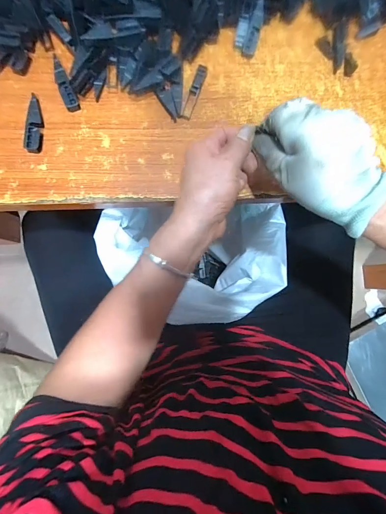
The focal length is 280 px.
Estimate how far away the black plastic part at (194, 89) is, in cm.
34.7
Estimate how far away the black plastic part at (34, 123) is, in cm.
32.7
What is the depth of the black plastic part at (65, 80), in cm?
33.2
